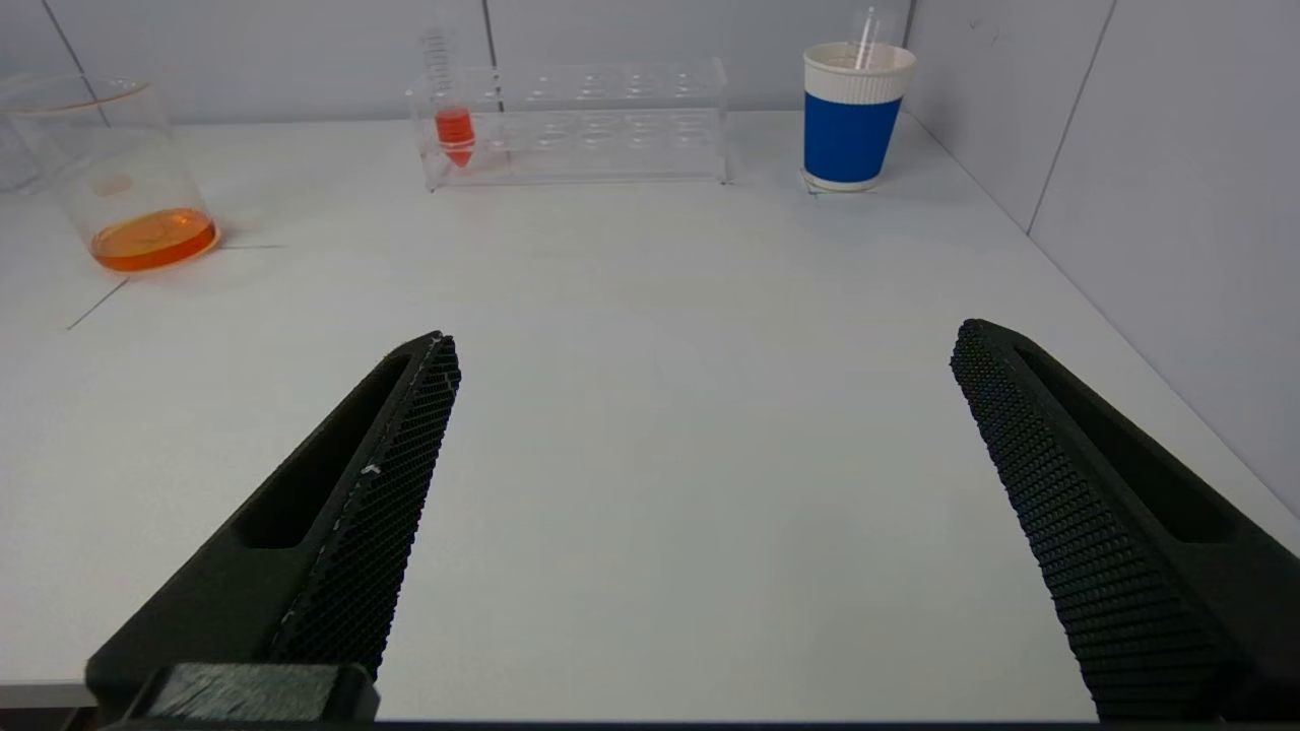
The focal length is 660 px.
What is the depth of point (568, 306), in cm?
39.1
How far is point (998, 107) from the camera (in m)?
0.476
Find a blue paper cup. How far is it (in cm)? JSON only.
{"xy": [850, 94], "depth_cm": 45.0}
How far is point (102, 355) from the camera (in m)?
0.360
